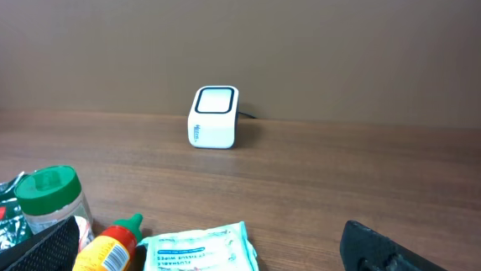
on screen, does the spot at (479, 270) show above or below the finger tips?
Below
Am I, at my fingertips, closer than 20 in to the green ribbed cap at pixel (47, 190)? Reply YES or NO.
YES
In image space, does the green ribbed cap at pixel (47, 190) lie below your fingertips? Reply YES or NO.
NO
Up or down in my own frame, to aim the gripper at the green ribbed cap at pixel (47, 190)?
Down
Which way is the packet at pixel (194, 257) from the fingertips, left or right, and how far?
Left 0.7 in
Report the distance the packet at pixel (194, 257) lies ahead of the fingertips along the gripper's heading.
5.0 in
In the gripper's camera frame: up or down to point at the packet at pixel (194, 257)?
Down
